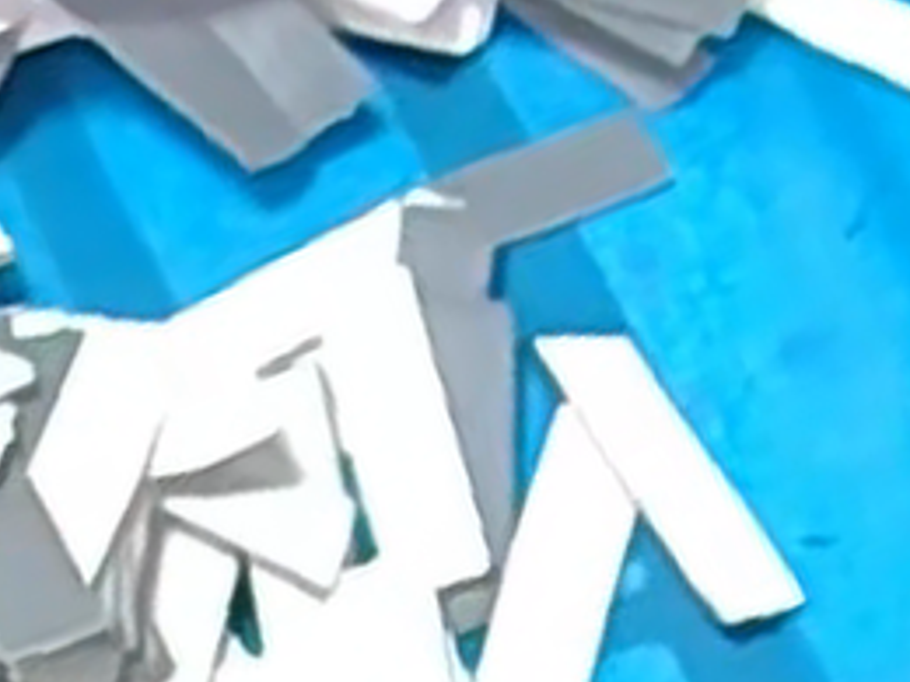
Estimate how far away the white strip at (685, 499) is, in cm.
33.4
